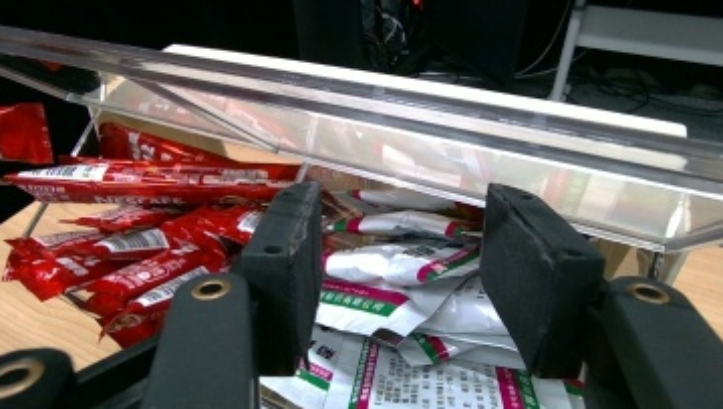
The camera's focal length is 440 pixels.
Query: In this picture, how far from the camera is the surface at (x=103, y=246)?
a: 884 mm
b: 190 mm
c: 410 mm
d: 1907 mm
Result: b
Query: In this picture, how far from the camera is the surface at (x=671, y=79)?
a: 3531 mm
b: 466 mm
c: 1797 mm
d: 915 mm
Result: c
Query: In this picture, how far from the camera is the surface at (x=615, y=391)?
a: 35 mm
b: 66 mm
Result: b
